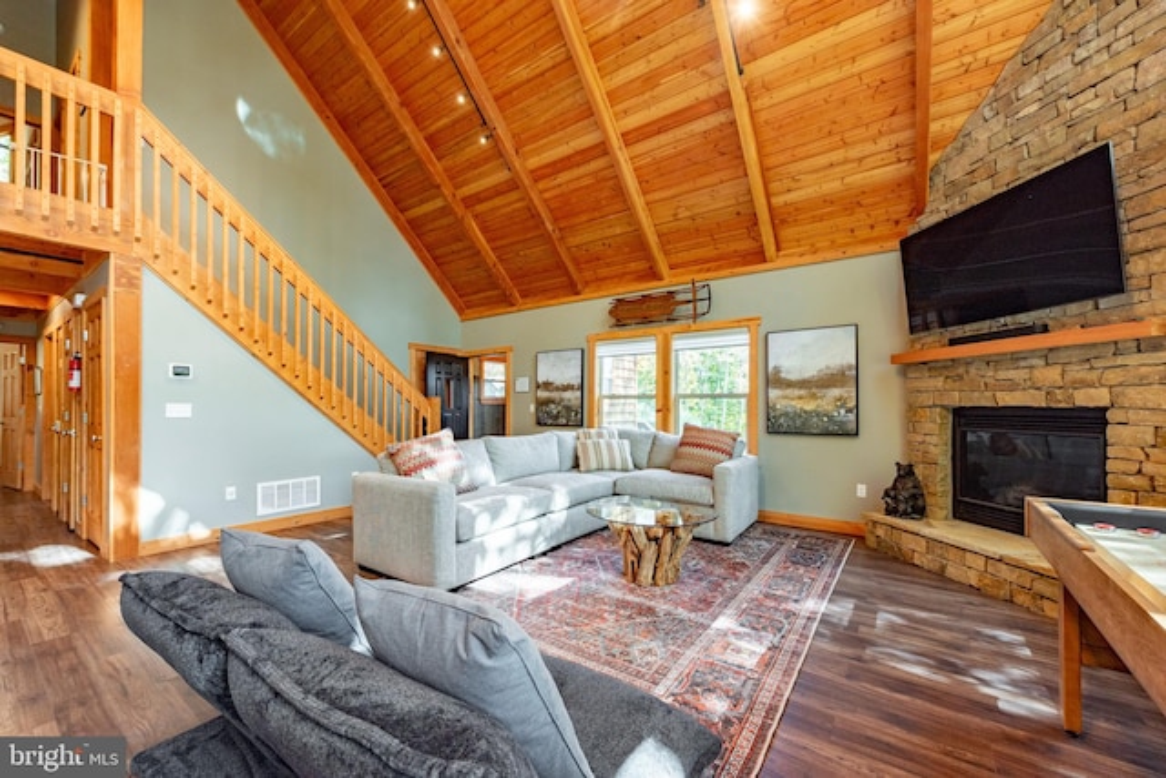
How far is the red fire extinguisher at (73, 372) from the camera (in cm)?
415.2
